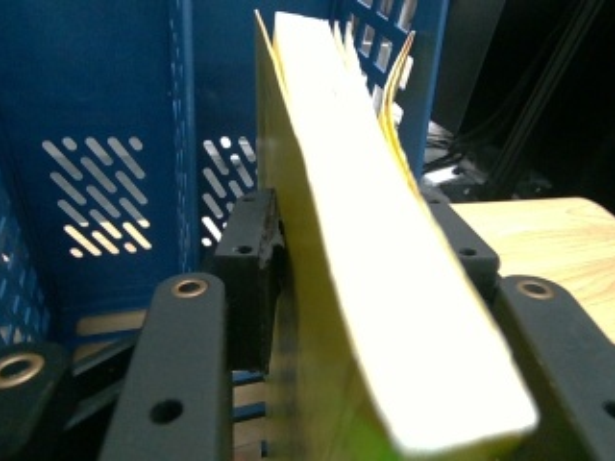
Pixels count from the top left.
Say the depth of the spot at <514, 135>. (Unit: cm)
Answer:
~148.0cm
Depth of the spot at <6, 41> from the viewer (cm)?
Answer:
~18.2cm
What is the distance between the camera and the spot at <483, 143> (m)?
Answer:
~1.805m
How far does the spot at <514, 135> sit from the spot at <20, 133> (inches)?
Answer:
~62.1in
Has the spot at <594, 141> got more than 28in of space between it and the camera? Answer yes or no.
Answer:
Yes
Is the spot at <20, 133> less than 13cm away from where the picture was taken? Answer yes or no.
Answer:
No
